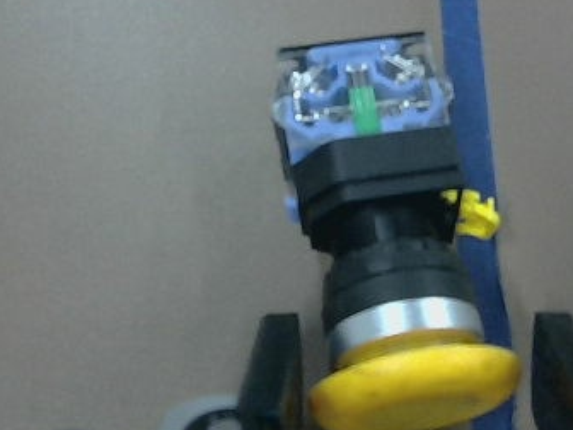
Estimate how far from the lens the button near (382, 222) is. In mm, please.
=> 150 mm.
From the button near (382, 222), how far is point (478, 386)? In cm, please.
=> 3.5 cm.
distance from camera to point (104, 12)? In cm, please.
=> 20.9 cm.
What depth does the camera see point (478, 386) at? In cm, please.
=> 13.4 cm.
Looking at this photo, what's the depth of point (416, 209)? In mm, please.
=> 152 mm.
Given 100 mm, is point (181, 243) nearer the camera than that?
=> No.
